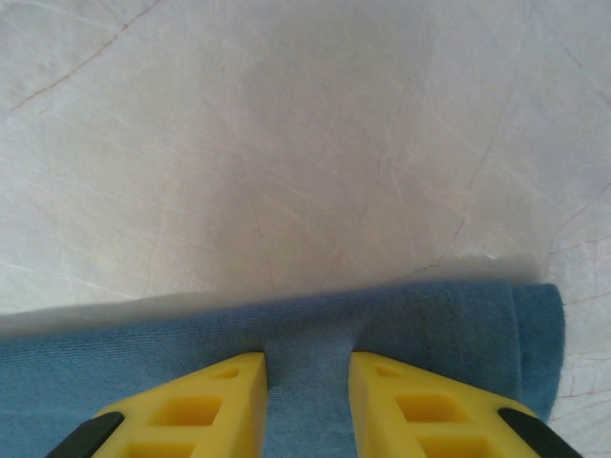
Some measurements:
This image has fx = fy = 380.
> The cloth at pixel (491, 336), relative to the gripper: left side or right side?
right
